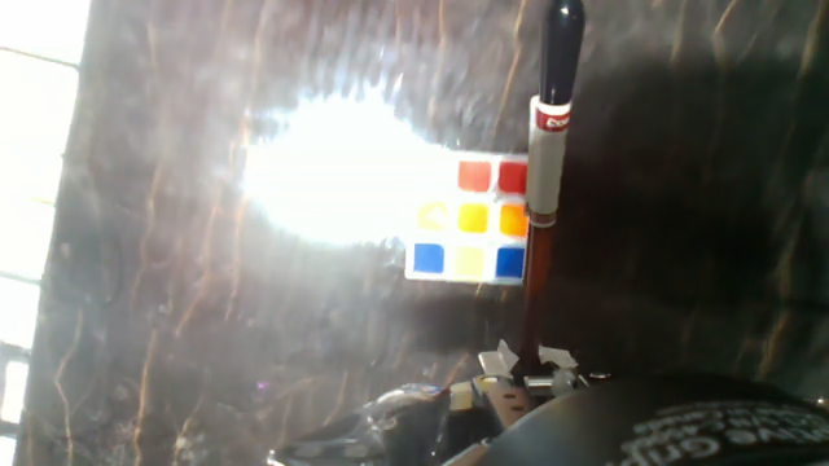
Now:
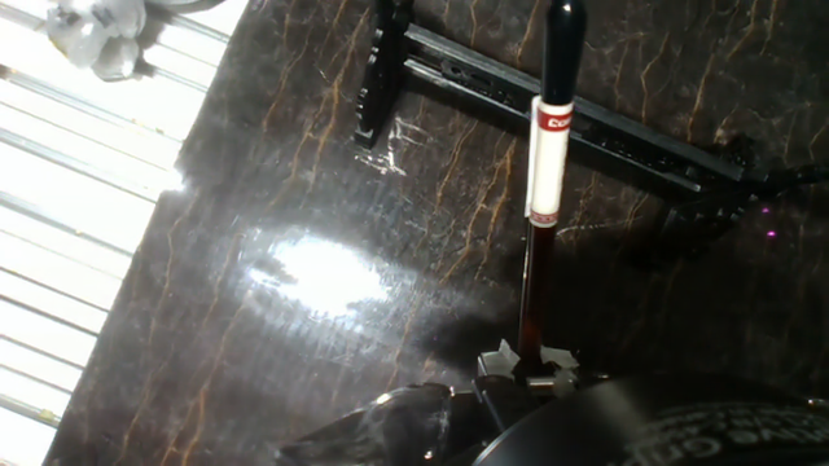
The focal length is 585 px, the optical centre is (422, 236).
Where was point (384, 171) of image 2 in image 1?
out of view
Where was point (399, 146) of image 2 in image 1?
out of view
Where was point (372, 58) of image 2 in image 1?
out of view
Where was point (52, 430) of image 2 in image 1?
[49, 209]
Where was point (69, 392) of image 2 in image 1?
[60, 154]
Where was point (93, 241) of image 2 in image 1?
out of view
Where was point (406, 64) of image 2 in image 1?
out of view
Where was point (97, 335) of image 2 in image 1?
[79, 67]
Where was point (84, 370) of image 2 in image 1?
[73, 119]
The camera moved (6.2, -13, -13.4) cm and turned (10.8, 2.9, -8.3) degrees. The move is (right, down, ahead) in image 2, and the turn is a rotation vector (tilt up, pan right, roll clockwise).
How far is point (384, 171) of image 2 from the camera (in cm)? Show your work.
Same point in image 1: out of view, so can't triangulate
Depth ≈ 45.9 cm
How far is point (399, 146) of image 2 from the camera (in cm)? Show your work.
Same point in image 1: out of view, so can't triangulate
Depth ≈ 46.0 cm
